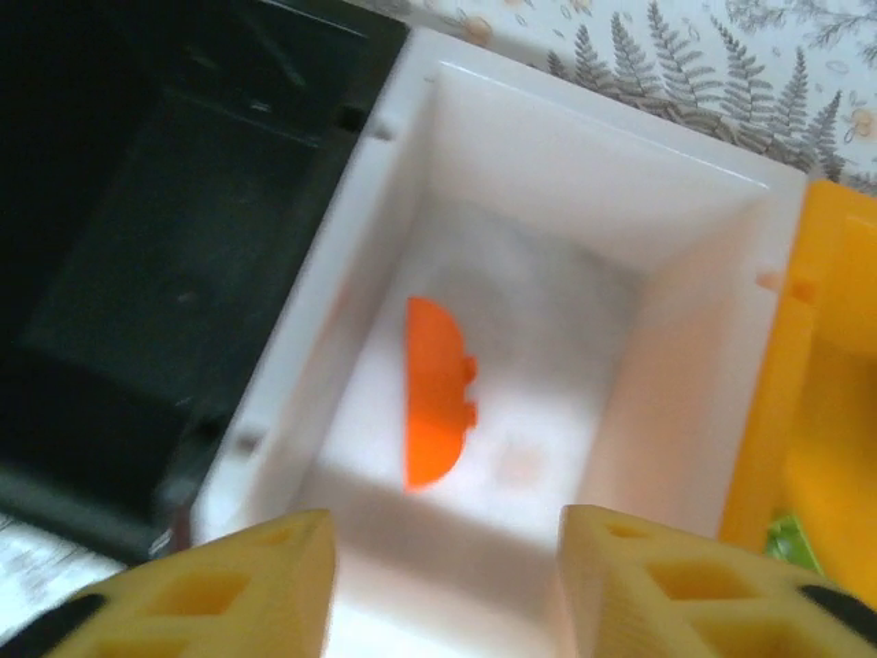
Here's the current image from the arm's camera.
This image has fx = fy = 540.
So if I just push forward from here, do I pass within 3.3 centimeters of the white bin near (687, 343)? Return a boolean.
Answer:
False
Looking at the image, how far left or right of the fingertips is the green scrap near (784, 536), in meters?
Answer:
Just about 0.122 meters to the right.
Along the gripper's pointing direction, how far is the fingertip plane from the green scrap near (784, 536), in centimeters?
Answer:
About 6.9 centimeters along the axis.
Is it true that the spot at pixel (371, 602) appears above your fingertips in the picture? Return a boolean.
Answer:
False.
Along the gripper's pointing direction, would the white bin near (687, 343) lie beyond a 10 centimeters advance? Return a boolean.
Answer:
False
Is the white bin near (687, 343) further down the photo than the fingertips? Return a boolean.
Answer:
False.
